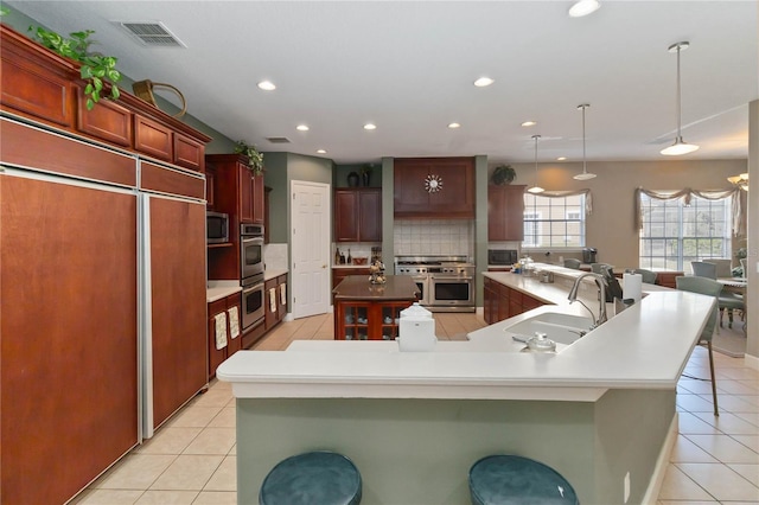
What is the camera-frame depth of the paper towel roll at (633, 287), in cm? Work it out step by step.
Edges: (635, 273), (635, 302)
Physical size across the line of sight ≈ 19.8 cm
Size in the image = 302 - 273 = 29 px
Focal length ≈ 360 px
Depth = focal length × physical size / size in the image = 360 × 19.8 / 29 = 245.8 cm
